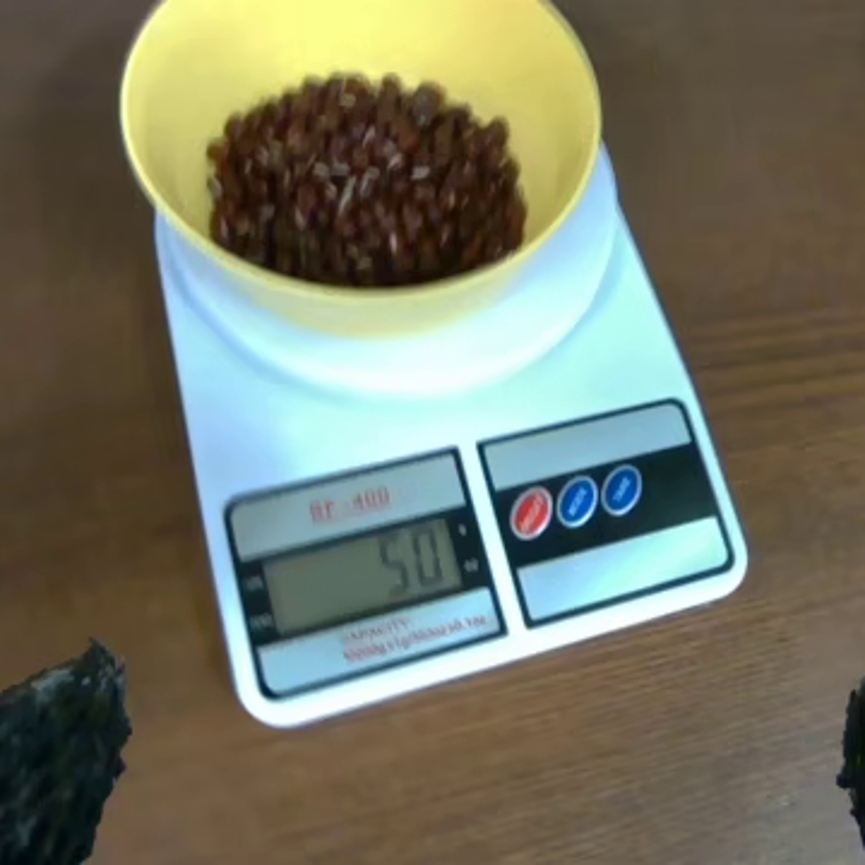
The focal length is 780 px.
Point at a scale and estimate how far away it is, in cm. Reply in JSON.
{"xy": [467, 503], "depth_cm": 22.8}
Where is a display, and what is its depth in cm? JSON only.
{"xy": [388, 568], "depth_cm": 22.0}
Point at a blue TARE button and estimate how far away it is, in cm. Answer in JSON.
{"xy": [623, 484], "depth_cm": 23.7}
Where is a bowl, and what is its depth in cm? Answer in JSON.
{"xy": [222, 51], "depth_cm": 21.8}
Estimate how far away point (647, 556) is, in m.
0.233
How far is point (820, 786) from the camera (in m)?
0.232
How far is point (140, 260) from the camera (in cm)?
26.6
